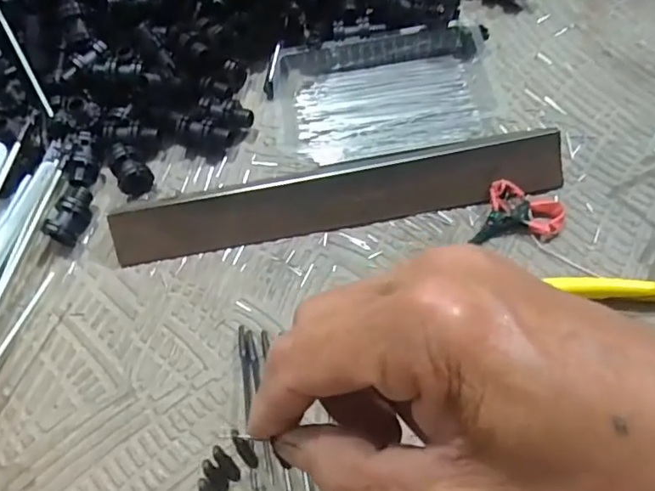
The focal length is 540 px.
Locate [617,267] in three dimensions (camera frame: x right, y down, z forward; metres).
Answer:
(0.166, 0.012, 0.313)

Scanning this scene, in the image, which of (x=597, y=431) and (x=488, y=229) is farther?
(x=488, y=229)

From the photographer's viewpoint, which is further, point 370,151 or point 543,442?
point 370,151

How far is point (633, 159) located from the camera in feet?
1.147

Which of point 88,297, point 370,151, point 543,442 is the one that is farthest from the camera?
point 370,151

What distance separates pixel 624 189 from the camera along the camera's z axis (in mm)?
338

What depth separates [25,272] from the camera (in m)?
0.349

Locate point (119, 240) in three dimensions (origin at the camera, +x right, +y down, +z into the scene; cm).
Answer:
(-13.1, -0.3, 33.4)

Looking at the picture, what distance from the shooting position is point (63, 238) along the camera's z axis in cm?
34.3

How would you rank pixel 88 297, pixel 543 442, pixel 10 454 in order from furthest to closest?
pixel 88 297 → pixel 10 454 → pixel 543 442

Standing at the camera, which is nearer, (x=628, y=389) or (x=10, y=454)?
(x=628, y=389)

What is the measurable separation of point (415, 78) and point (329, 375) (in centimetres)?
31.5

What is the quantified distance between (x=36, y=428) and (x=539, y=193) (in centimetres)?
32.8

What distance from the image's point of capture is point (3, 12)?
38.8 centimetres

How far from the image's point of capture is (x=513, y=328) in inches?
4.51

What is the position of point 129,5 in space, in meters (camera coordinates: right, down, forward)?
(-0.144, -0.175, 0.387)

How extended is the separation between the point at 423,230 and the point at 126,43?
0.256 m

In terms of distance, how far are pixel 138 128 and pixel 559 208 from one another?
0.926 ft

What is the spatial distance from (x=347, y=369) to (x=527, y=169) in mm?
254

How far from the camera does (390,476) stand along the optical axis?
4.95 inches

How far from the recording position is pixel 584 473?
10.9 centimetres

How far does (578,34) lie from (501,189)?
169 millimetres

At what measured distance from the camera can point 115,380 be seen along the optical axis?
1.004ft
